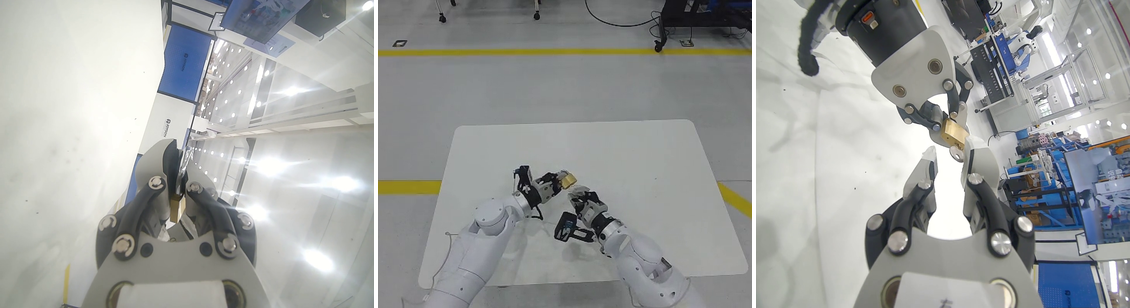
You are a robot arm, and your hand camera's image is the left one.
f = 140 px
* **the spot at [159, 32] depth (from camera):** 37.1 centimeters.
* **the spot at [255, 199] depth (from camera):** 552.9 centimeters.
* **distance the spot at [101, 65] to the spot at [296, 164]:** 555.9 centimeters.
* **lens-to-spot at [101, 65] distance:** 18.3 centimeters.
